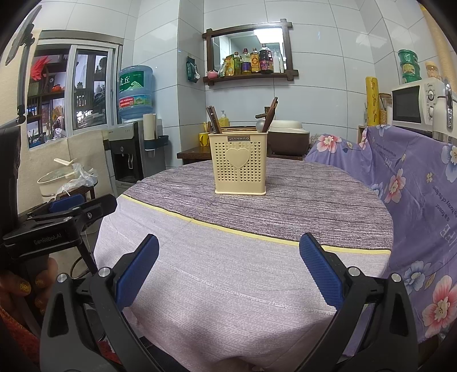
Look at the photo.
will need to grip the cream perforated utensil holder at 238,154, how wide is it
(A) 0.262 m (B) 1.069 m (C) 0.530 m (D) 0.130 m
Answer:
(D)
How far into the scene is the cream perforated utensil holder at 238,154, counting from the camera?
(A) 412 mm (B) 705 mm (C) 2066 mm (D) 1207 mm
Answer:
(A)
